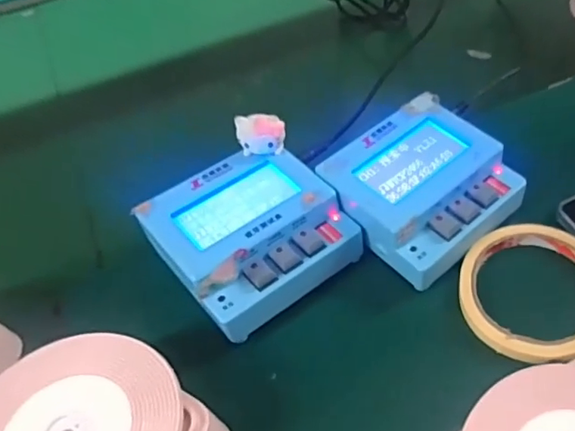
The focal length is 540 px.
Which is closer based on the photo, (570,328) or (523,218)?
(570,328)

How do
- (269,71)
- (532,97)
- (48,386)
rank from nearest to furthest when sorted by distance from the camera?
1. (48,386)
2. (532,97)
3. (269,71)

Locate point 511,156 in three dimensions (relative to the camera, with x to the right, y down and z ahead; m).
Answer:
(0.198, -0.052, 0.449)

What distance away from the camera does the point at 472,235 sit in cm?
32.1

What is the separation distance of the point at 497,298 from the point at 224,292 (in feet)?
0.539

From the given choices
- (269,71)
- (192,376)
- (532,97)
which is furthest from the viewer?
(269,71)

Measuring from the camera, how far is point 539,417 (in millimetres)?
222

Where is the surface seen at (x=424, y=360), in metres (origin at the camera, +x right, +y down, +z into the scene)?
(0.083, 0.088, 0.312)

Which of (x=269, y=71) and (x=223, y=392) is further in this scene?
(x=269, y=71)

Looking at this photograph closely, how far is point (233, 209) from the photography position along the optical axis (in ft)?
1.143

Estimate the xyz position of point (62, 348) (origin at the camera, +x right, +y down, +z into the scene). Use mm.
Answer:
(-108, 67, 294)

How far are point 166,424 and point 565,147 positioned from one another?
37.4 centimetres

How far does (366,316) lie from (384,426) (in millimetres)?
66

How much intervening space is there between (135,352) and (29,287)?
0.493ft

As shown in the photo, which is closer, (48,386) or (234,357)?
(48,386)

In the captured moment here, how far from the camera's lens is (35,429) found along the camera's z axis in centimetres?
27.4

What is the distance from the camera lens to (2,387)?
0.291 meters

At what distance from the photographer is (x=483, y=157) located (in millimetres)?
330

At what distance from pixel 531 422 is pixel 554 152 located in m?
0.287

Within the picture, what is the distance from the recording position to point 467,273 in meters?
0.320

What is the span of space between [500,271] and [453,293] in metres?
0.036

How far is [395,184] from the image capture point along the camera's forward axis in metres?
0.334

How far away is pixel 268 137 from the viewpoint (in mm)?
355
